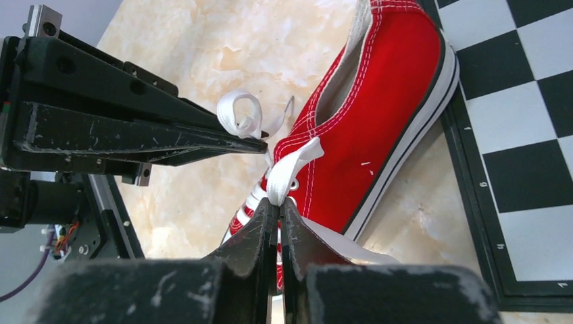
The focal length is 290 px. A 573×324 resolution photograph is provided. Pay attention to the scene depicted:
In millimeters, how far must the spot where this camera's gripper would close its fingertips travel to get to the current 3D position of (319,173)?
41

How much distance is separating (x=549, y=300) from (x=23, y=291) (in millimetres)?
672

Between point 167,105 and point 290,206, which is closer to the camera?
point 290,206

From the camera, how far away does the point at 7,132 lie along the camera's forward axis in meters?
0.13

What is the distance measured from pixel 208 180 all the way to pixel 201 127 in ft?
0.52

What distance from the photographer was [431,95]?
16.8 centimetres

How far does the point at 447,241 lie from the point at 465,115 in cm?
8.3

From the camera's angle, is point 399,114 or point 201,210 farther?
point 201,210

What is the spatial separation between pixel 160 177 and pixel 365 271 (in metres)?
0.37

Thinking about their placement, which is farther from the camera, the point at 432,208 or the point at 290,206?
the point at 432,208

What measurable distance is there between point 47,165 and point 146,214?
242 millimetres

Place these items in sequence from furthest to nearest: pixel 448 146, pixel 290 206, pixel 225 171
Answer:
pixel 225 171 → pixel 448 146 → pixel 290 206

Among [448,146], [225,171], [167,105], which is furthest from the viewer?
[225,171]

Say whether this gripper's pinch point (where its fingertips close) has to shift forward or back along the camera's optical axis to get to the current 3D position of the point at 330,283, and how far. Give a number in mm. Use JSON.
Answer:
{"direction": "back", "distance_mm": 117}

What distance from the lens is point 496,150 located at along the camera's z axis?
6.71 inches

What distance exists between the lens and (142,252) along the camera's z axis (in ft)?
1.19

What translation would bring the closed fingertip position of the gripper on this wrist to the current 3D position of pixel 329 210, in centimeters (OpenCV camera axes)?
(3.1, 0.9, 4.0)

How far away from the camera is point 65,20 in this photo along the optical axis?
536 millimetres

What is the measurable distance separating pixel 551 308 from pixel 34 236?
0.70 metres

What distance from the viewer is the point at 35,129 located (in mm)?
125

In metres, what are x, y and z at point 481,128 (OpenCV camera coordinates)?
(0.119, -0.022, 0.177)

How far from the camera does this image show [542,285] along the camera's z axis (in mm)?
150

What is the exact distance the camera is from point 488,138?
0.569 ft

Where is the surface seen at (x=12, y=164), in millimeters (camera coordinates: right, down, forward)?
(-124, 0, 130)

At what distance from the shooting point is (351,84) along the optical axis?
0.17 meters

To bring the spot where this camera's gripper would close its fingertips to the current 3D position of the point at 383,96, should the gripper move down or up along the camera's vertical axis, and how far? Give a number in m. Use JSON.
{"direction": "up", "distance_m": 0.059}

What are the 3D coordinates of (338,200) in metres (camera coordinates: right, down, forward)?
(0.033, 0.023, 0.187)
